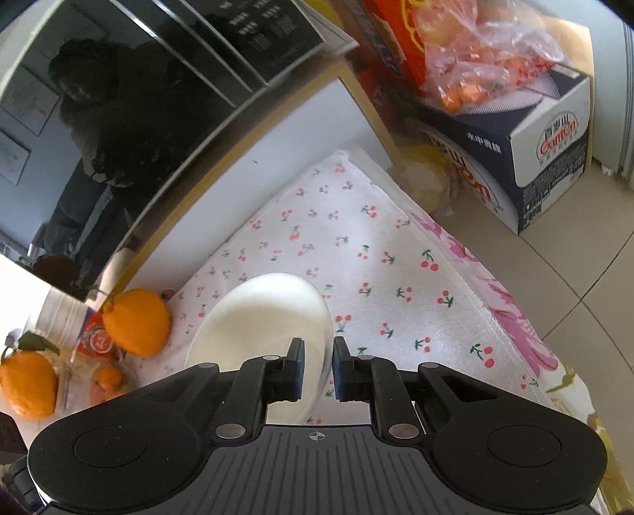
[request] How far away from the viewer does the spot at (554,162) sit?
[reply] Roughly 0.351 metres from the viewpoint.
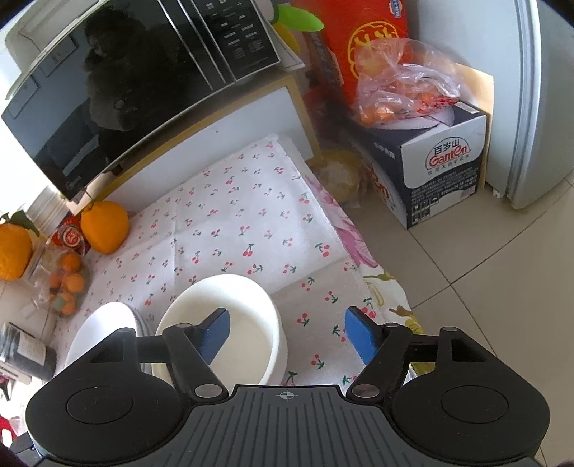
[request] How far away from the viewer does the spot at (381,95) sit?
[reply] Roughly 0.435 metres from the viewpoint.
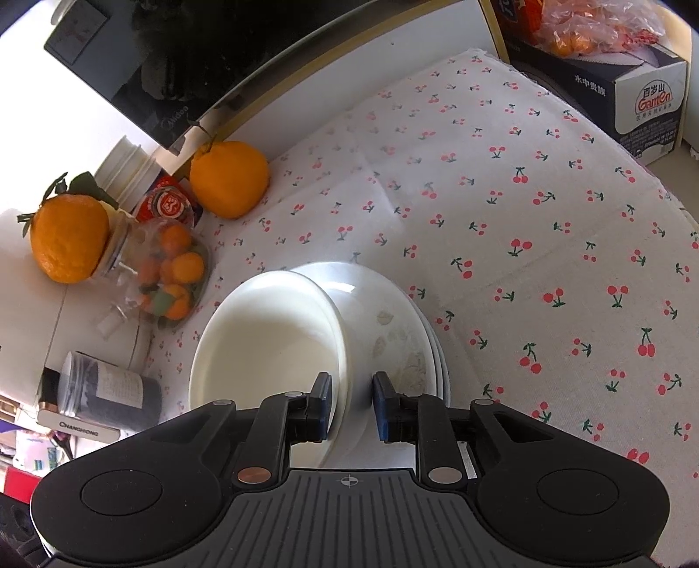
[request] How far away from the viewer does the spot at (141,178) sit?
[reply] Roughly 0.328 metres from the viewpoint.
